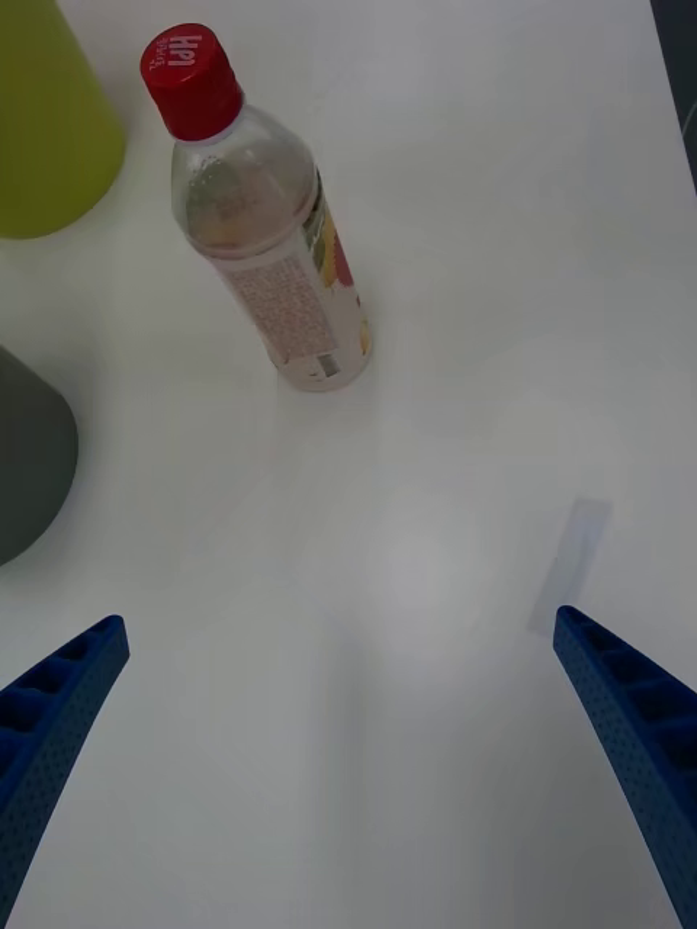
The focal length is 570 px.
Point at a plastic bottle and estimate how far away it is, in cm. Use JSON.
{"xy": [270, 248], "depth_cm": 24.7}
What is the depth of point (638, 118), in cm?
38.5
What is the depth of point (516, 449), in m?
0.334
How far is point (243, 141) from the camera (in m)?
0.220
